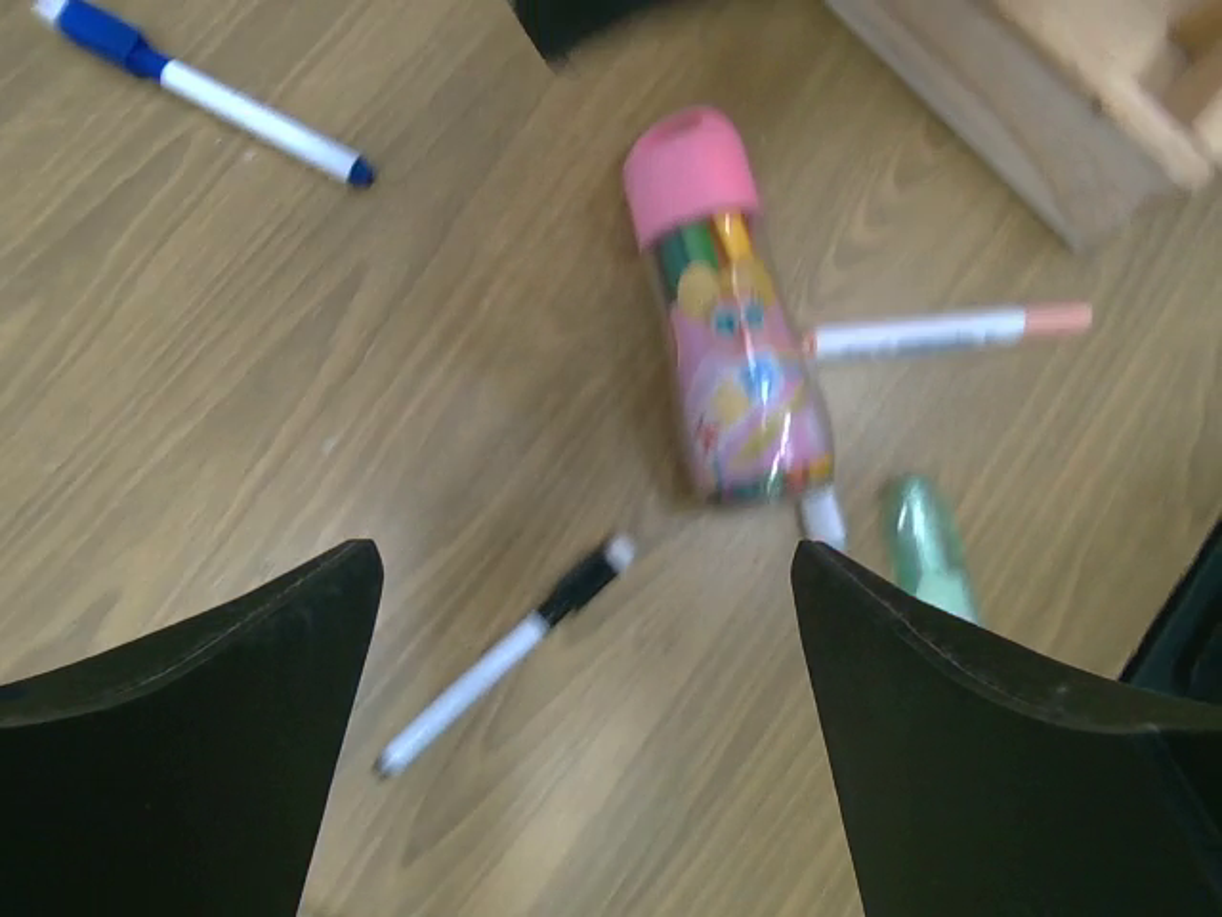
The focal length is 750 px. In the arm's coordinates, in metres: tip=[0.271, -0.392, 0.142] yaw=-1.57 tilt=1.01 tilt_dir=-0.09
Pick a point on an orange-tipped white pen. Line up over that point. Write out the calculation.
Orange-tipped white pen: pixel (949, 333)
Going straight down, the gripper lands at: (553, 563)
Offset right in the picture ≈ 0.149 m
Offset up in the picture ≈ 0.087 m
Picture right, in the arm's axes = (cos(yaw), sin(yaw)) = (cos(-1.57), sin(-1.57)) = (0.001, -1.000)
Picture up, in the arm's axes = (-sin(yaw), cos(yaw)) = (1.000, 0.001)
Move = offset right × picture right + offset up × picture up = 0.149 × (0.001, -1.000) + 0.087 × (1.000, 0.001) = (0.087, -0.149) m
New position = tip + move = (0.271, -0.392) + (0.087, -0.149) = (0.358, -0.541) m
Length of the move = √(0.087² + (-0.149)²) = 0.173 m
Lined up already (within 0.02 m)? 0.173 ≥ 0.02, so no
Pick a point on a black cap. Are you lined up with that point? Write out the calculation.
Black cap: pixel (575, 587)
Going straight down, the gripper lands at: (553, 563)
Offset right in the picture ≈ 0.007 m
Offset up in the picture ≈ -0.008 m
Picture right, in the arm's axes = (cos(yaw), sin(yaw)) = (cos(-1.57), sin(-1.57)) = (0.001, -1.000)
Picture up, in the arm's axes = (-sin(yaw), cos(yaw)) = (1.000, 0.001)
Move = offset right × picture right + offset up × picture up = 0.007 × (0.001, -1.000) + (-0.008) × (1.000, 0.001) = (-0.008, -0.007) m
New position = tip + move = (0.271, -0.392) + (-0.008, -0.007) = (0.263, -0.399) m
Length of the move = √((-0.008)² + (-0.007)²) = 0.011 m
Lined up (within 0.02 m)? 0.011 < 0.02, so yes
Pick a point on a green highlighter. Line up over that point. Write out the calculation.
Green highlighter: pixel (925, 545)
Going straight down, the gripper lands at: (553, 563)
Offset right in the picture ≈ 0.135 m
Offset up in the picture ≈ 0.006 m
Picture right, in the arm's axes = (cos(yaw), sin(yaw)) = (cos(-1.57), sin(-1.57)) = (0.001, -1.000)
Picture up, in the arm's axes = (-sin(yaw), cos(yaw)) = (1.000, 0.001)
Move = offset right × picture right + offset up × picture up = 0.135 × (0.001, -1.000) + 0.006 × (1.000, 0.001) = (0.006, -0.135) m
New position = tip + move = (0.271, -0.392) + (0.006, -0.135) = (0.277, -0.527) m
Length of the move = √(0.006² + (-0.135)²) = 0.135 m
Lined up already (within 0.02 m)? 0.135 ≥ 0.02, so no
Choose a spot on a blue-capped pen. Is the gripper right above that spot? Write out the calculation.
Blue-capped pen: pixel (207, 92)
Going straight down, the gripper lands at: (553, 563)
Offset right in the picture ≈ -0.118 m
Offset up in the picture ≈ 0.155 m
Picture right, in the arm's axes = (cos(yaw), sin(yaw)) = (cos(-1.57), sin(-1.57)) = (0.001, -1.000)
Picture up, in the arm's axes = (-sin(yaw), cos(yaw)) = (1.000, 0.001)
Move = offset right × picture right + offset up × picture up = -0.118 × (0.001, -1.000) + 0.155 × (1.000, 0.001) = (0.155, 0.118) m
New position = tip + move = (0.271, -0.392) + (0.155, 0.118) = (0.426, -0.274) m
Length of the move = √(0.155² + 0.118²) = 0.195 m
Lined up (within 0.02 m)? 0.195 ≥ 0.02, so no
